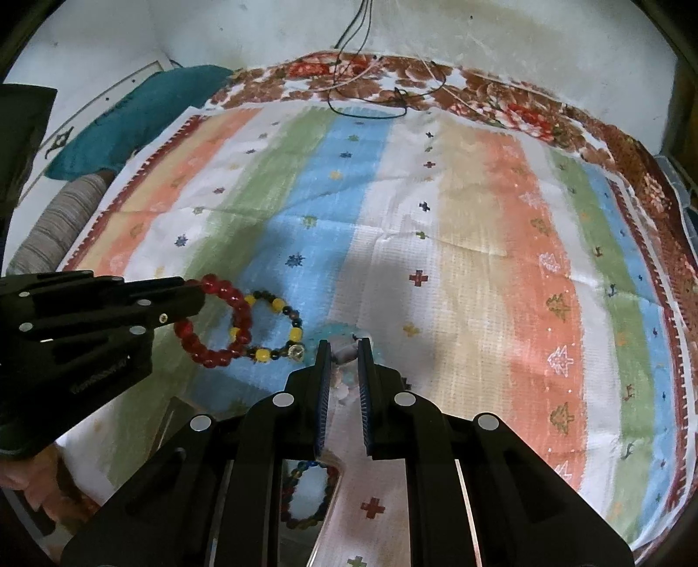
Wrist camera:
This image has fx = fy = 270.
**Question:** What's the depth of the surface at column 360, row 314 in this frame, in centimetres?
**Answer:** 26.7

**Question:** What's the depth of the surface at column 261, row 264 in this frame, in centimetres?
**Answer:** 30.8

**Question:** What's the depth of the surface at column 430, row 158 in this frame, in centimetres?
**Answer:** 40.6

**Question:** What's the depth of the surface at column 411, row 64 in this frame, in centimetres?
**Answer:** 59.6

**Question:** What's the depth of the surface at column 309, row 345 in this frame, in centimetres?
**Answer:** 25.3

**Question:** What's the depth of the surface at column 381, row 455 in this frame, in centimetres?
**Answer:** 6.5

